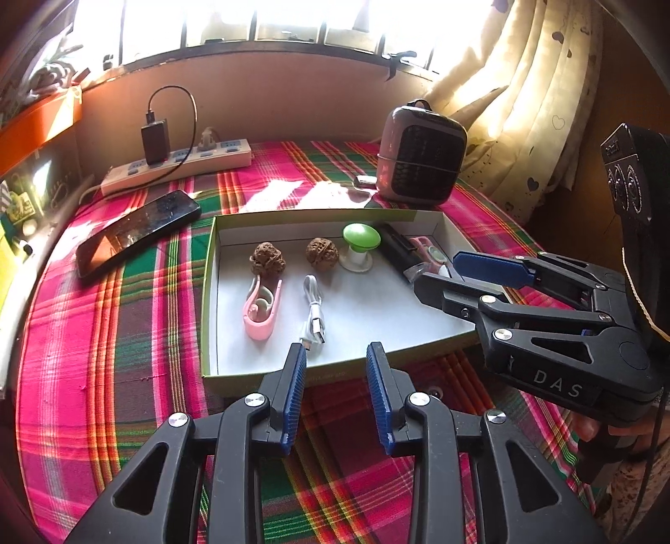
1. In this picture, how far from the camera is point x=477, y=410?
15.7 cm.
2. In this picture, how far from the camera is point x=499, y=333?
7.9 cm.
3. In this picture, how far from the camera is point x=425, y=199?
32.4 cm.
4. In this picture, how far from the camera is point x=290, y=142?
45.4 cm.
5. In this picture, how far from the camera is point x=409, y=478?
12.2 cm.
6. In this picture, how far from the camera is point x=223, y=436?
6.0 cm.
7. What depth does the camera see point x=485, y=379 at?
17.6 cm.
